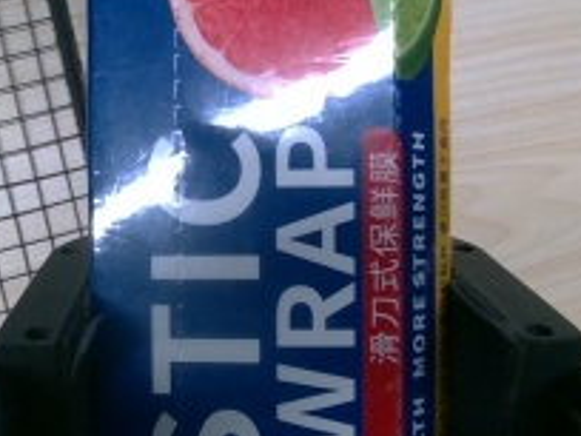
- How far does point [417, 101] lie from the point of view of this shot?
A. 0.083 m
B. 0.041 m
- A. 0.083 m
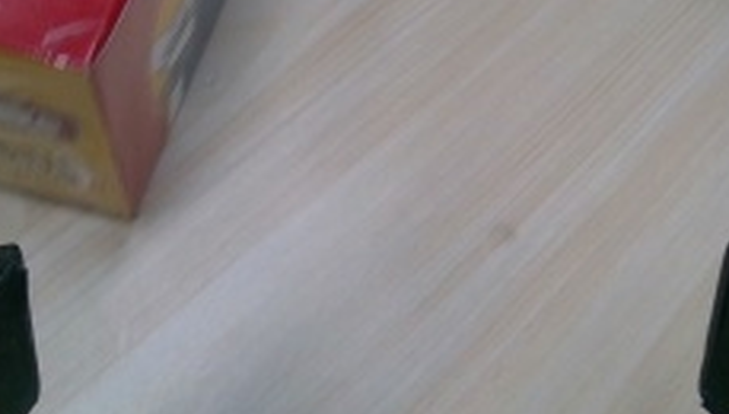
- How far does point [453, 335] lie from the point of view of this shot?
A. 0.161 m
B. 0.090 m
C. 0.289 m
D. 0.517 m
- A. 0.161 m
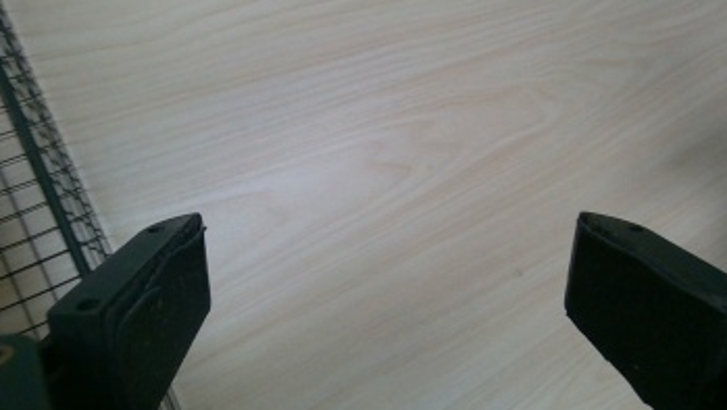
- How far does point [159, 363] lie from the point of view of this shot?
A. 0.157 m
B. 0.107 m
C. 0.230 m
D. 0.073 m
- D. 0.073 m
